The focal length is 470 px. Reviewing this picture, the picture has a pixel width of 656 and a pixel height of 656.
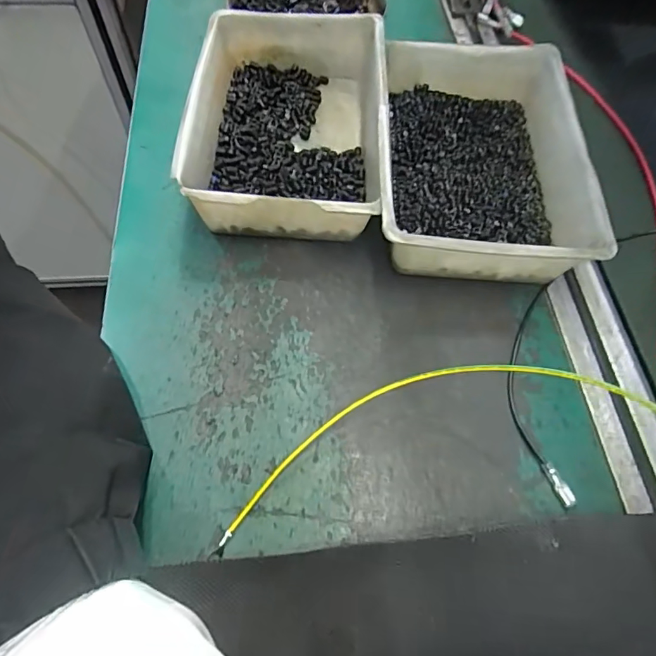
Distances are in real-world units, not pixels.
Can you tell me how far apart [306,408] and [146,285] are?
14.2 centimetres

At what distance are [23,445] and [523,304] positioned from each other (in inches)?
11.58

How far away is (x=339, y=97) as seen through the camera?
0.412 metres

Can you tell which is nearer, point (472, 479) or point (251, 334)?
point (472, 479)

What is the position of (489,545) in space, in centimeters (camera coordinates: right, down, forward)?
(8.3, 11.2, 24.1)

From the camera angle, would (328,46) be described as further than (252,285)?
Yes

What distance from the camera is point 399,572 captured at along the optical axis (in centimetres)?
23.7

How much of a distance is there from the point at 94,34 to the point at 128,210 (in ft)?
1.269

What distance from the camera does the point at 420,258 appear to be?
300 millimetres

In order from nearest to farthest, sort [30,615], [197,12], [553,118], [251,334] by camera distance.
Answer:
1. [30,615]
2. [251,334]
3. [553,118]
4. [197,12]

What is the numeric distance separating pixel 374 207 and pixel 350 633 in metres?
0.232

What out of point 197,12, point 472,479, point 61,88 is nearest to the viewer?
point 472,479

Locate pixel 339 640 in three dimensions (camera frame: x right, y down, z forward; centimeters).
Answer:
(0.5, 15.1, 22.7)

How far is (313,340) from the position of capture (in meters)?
0.306

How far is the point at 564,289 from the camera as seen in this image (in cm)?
32.0

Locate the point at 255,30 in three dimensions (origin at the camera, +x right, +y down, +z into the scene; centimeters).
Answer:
(-6.0, -24.7, 38.9)

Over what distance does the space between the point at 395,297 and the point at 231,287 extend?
0.113m

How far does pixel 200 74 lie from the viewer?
0.351m

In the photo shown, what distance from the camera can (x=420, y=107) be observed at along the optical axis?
38.3 cm

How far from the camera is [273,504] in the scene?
259 mm

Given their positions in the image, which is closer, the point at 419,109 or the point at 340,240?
the point at 340,240

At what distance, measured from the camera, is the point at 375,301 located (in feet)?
1.051

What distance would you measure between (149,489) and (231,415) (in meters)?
0.059
